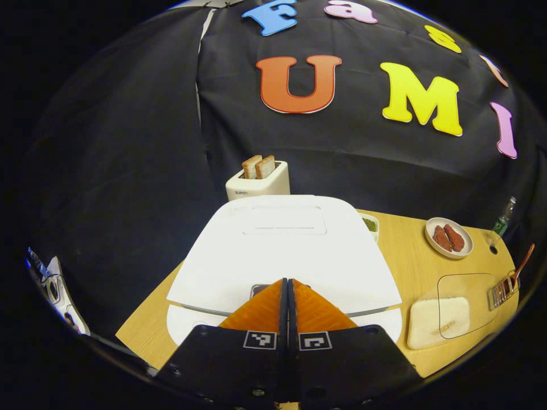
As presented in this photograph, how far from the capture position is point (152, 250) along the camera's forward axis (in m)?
0.63

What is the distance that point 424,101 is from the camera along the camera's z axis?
37.3 cm

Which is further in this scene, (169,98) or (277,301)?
(169,98)

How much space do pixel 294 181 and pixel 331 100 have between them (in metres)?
0.38

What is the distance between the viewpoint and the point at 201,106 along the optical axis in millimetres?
616

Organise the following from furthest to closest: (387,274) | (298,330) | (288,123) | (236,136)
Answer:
(236,136), (288,123), (387,274), (298,330)

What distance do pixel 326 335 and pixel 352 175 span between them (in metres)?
0.65

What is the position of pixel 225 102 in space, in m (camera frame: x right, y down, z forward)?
(-0.204, -0.456, 0.597)

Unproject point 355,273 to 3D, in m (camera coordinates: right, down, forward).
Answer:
(0.080, 0.077, 0.155)

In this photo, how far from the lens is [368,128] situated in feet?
1.70

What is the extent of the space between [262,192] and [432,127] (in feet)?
2.16

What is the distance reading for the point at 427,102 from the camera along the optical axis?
1.210ft

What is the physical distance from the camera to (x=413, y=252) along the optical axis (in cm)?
35.5

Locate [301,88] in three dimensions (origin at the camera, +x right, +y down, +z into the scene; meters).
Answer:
(0.085, -0.474, 0.519)

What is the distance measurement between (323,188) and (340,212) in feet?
1.47

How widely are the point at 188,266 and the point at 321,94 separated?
66.6 centimetres

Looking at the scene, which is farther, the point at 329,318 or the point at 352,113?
the point at 352,113

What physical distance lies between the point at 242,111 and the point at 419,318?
0.86 m

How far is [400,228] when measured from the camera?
0.45m

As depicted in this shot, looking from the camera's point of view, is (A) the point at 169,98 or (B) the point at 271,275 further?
(A) the point at 169,98

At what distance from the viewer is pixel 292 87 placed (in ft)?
1.72

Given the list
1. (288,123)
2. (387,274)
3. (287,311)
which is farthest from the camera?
(288,123)

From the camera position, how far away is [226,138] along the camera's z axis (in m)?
0.69
